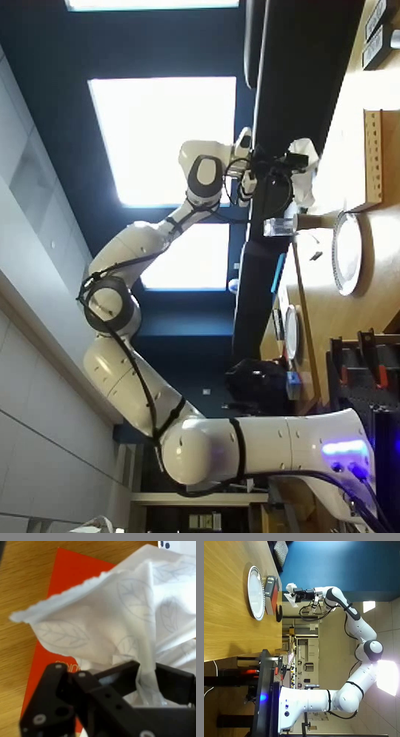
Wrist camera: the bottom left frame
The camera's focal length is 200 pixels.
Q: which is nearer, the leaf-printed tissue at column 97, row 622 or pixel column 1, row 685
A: The leaf-printed tissue at column 97, row 622.
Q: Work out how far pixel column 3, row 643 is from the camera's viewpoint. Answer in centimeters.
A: 29.8 cm.
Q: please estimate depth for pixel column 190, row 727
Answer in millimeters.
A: 81 mm.
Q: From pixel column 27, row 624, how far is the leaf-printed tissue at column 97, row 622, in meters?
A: 0.178 m.
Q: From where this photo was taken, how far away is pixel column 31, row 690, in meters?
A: 0.266 m.
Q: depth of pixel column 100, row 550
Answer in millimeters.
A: 291 mm.
